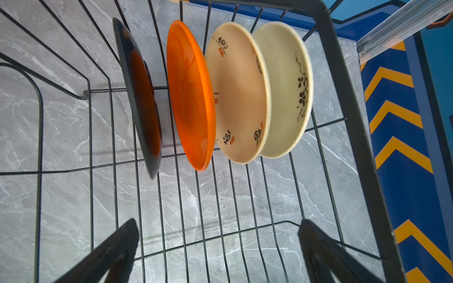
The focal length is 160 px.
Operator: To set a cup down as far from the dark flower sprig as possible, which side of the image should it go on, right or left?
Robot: left
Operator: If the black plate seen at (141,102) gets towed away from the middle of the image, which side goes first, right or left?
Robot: left
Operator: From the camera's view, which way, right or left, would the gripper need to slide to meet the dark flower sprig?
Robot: right
